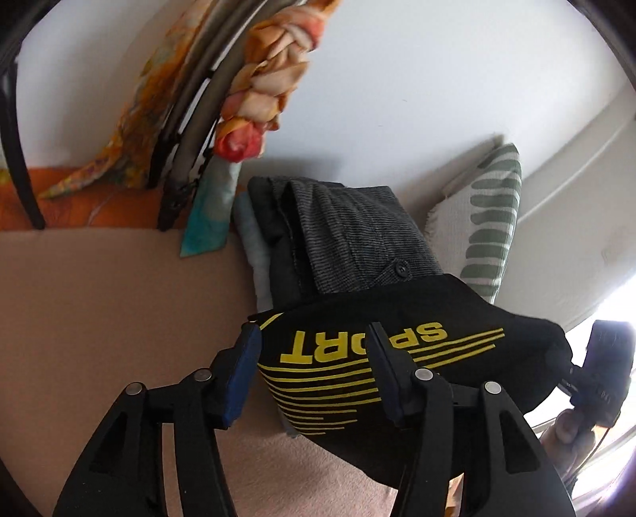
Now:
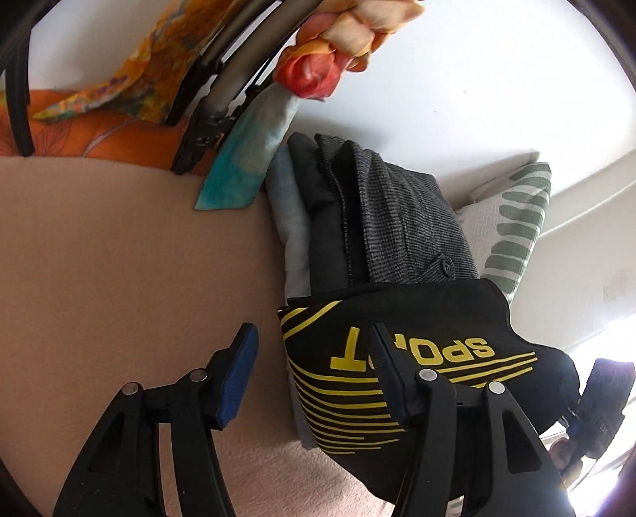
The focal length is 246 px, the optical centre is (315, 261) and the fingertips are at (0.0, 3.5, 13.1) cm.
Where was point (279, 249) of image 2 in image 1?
[251, 278]
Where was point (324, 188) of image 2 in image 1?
[276, 224]
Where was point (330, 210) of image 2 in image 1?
[281, 242]
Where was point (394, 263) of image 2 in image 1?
[343, 275]
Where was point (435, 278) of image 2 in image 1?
[389, 281]
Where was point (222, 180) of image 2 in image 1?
[197, 231]
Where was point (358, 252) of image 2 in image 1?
[307, 272]
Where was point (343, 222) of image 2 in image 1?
[292, 250]
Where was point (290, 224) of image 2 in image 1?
[255, 258]
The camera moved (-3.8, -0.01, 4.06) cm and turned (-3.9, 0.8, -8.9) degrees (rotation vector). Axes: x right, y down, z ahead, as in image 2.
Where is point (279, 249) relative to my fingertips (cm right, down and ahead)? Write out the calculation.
Match in image 1: (251, 278)
Lens distortion: too large to triangulate
Estimated depth ≈ 19.8 cm
Right of the camera = (x - centre x) * depth / focal length = (279 - 315) * 19.8 / 246 = -2.9 cm
Down from the camera = (y - centre y) * depth / focal length = (249 - 261) * 19.8 / 246 = -1.0 cm
From the fingertips = (right, down, depth) - fingertips = (-2.9, -1.0, 19.8) - (0.0, 3.5, 13.1) = (-2.9, -4.5, 6.7) cm
Between the fingers? no
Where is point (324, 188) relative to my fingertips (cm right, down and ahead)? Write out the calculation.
Match in image 1: (276, 224)
Lens distortion: small
With the camera's turn undone = (276, 224) rotated by (3.9, -0.8, 8.9) degrees = (280, 201)
Shift in x = 280 - 324 = -44 px
Pixels from centre = 280 - 315 = -35 px
Depth = (focal length * move right - pixels from centre * move ahead) / shift = (246 * (-3.8) - (-35) * 4.06) / (-44) = (-934.8 - (-142.1)) / (-44) = -792.7 / (-44) = 18.0 cm
Right of the camera ≈ 0.7 cm
Down from the camera ≈ -5.5 cm
From the fingertips = (right, down, depth) - fingertips = (0.7, -5.5, 18.0) - (0.0, 3.5, 13.1) = (0.7, -9.0, 4.9) cm
Between the fingers? no
